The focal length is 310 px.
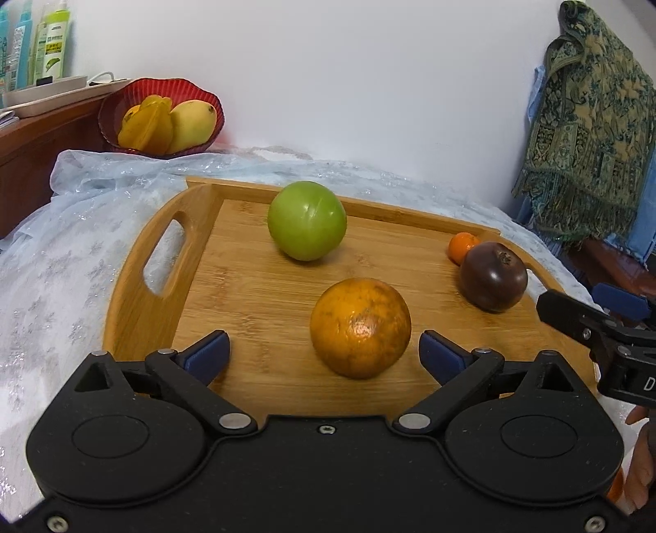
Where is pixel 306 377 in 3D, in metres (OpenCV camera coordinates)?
(-0.011, 0.066, 0.162)

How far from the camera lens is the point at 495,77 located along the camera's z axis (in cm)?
54.2

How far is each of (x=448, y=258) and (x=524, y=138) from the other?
1.972ft

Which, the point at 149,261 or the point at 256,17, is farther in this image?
the point at 256,17

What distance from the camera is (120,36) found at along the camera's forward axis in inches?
16.03

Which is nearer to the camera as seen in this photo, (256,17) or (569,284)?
(569,284)

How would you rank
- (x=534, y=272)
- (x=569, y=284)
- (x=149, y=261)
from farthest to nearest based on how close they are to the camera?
(x=569, y=284), (x=534, y=272), (x=149, y=261)

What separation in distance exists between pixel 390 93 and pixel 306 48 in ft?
0.651

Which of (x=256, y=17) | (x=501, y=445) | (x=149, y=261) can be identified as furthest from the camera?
(x=256, y=17)

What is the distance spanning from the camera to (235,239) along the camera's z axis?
0.251 m

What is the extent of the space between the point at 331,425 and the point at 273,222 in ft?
0.583

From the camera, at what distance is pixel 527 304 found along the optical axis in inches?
10.25

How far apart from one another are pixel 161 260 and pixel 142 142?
257 millimetres

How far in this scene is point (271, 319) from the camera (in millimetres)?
190

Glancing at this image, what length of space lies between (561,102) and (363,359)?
0.824 metres

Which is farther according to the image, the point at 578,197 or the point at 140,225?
the point at 578,197

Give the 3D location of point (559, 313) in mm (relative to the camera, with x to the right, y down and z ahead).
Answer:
(127, 30, 129)

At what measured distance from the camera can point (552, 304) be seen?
0.134 m

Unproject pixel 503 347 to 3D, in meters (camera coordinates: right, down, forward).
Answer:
(0.144, 0.073, 0.211)

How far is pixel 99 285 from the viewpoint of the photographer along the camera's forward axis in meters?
0.179

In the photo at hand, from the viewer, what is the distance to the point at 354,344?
14.4 centimetres

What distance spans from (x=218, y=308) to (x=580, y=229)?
842 millimetres

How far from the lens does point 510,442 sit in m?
0.046
